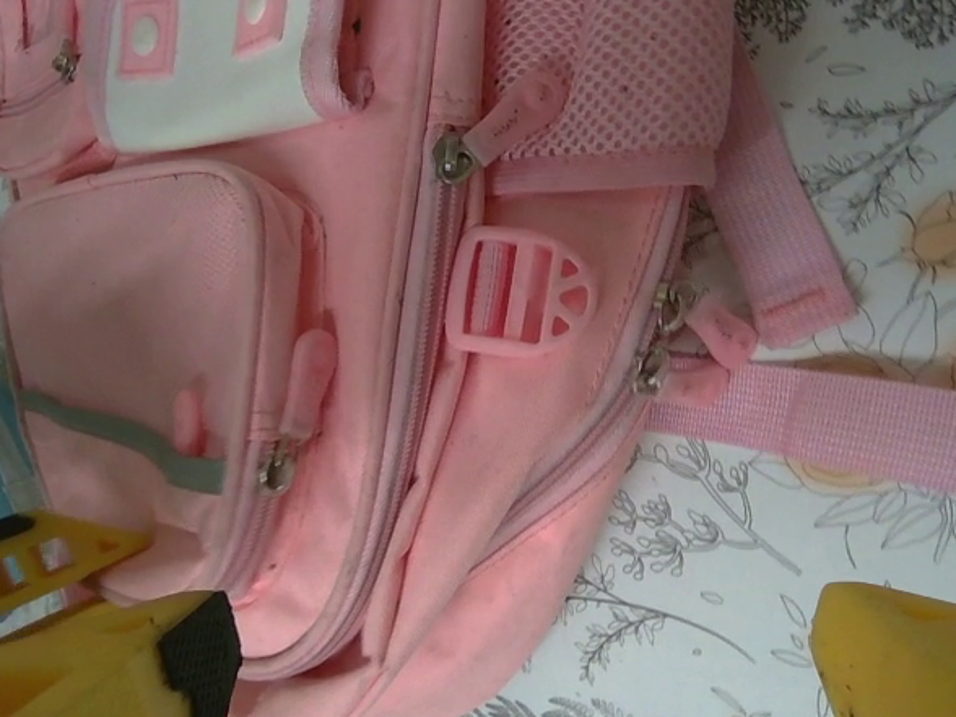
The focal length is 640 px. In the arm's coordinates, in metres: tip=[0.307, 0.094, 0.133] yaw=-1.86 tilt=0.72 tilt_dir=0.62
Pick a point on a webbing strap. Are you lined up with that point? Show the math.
Webbing strap: pixel (867, 425)
Where the gripper would land if it went straight down: (746, 482)
Gap right in the picture ~ 0.033 m
Gap up in the picture ~ 0.018 m
Picture right, in the arm's axes = (cos(yaw), sin(yaw)) = (cos(-1.86), sin(-1.86)) = (-0.285, -0.958)
Picture up, in the arm's axes = (-sin(yaw), cos(yaw)) = (0.958, -0.285)
Move = gap right * picture right + gap up * picture up = 0.033 * (-0.285, -0.958) + 0.018 * (0.958, -0.285) = (0.008, -0.037) m
New position = tip + move = (0.307, 0.094) + (0.008, -0.037) = (0.315, 0.057) m
Distance to move = sqrt(0.008**2 + (-0.037)**2) = 0.038 m
Lined up (within 0.02 m)? 0.038 >= 0.02, so no
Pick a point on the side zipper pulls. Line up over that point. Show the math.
Side zipper pulls: pixel (651, 373)
Where the gripper would land if it went straight down: (746, 482)
Gap right in the picture ~ -0.013 m
Gap up in the picture ~ 0.034 m
Picture right, in the arm's axes = (cos(yaw), sin(yaw)) = (cos(-1.86), sin(-1.86)) = (-0.285, -0.958)
Picture up, in the arm's axes = (-sin(yaw), cos(yaw)) = (0.958, -0.285)
Move = gap right * picture right + gap up * picture up = -0.013 * (-0.285, -0.958) + 0.034 * (0.958, -0.285) = (0.036, 0.003) m
New position = tip + move = (0.307, 0.094) + (0.036, 0.003) = (0.343, 0.097) m
Distance to move = sqrt(0.036**2 + 0.003**2) = 0.036 m
Lined up to begin with (within 0.02 m)? 0.036 >= 0.02, so no
